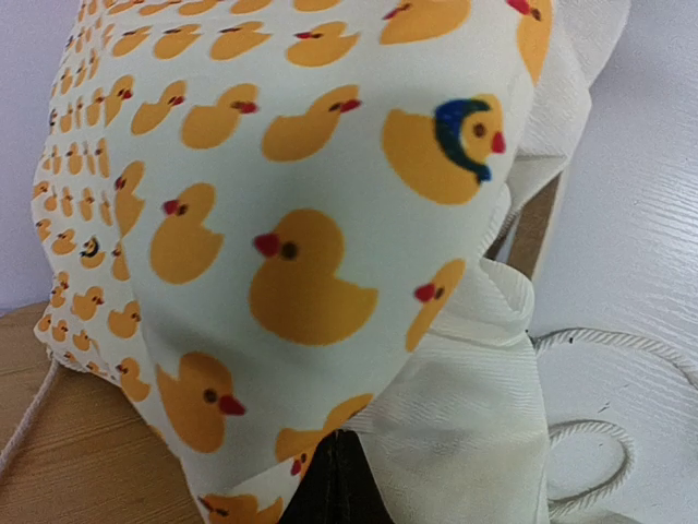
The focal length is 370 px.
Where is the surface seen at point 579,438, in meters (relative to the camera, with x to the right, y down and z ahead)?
(0.138, 0.104, 0.164)

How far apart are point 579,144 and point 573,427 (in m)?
0.157

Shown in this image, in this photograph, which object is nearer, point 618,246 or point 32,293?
point 618,246

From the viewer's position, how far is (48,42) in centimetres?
23.3

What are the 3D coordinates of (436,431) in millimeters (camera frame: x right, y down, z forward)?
(33, 58, 111)

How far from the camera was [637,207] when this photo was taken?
0.147 meters

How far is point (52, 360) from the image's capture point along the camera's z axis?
21.4 centimetres

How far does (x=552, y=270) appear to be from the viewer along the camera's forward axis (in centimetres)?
17.7

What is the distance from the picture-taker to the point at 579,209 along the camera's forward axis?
0.167 m

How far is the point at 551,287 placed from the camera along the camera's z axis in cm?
17.7

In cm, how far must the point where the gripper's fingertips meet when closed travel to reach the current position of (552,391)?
14.7

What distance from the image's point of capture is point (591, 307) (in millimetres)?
164

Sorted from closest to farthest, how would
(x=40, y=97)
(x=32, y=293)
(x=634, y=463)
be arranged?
(x=634, y=463) < (x=40, y=97) < (x=32, y=293)

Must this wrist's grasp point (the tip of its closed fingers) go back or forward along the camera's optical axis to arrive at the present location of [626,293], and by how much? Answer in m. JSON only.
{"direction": "forward", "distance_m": 0.060}

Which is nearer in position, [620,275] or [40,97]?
[620,275]

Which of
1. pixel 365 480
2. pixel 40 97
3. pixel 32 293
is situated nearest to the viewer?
pixel 365 480

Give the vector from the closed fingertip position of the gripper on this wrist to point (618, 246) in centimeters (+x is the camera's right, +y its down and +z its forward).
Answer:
(14.5, -5.8, 6.1)

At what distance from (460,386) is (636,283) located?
0.123 metres

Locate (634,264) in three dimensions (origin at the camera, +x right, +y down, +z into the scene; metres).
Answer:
(0.152, 0.005, 0.150)

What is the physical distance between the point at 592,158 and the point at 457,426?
15.2 centimetres

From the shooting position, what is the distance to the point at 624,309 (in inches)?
6.04

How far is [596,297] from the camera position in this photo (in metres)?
0.163

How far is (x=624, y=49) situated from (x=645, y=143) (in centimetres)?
5.5

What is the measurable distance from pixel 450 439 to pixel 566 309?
11.0 centimetres

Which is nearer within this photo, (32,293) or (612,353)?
(612,353)

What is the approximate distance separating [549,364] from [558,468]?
0.070 meters

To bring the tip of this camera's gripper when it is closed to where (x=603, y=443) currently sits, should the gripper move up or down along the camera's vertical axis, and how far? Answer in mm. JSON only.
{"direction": "down", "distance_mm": 54}
